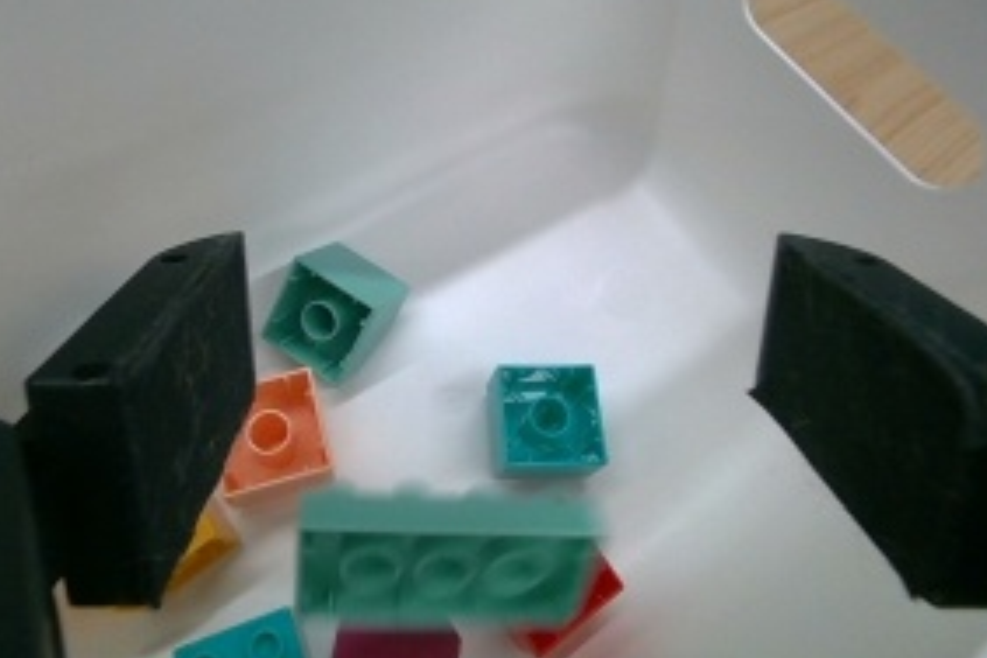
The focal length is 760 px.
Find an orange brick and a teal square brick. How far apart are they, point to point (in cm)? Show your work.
Orange brick: at (281, 449), depth ≈ 21.3 cm
Teal square brick: at (544, 414), depth ≈ 23.5 cm
Gap in the image plane ≈ 7.7 cm
Depth gap = 23.5 - 21.3 = 2.2 cm
Straight-line distance = sqrt(gap in the image plane^2 + depth gap^2) = sqrt(7.7^2 + 2.2^2) = 8.0 cm
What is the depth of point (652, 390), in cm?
26.2
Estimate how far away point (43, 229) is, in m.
0.20
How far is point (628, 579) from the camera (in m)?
0.23
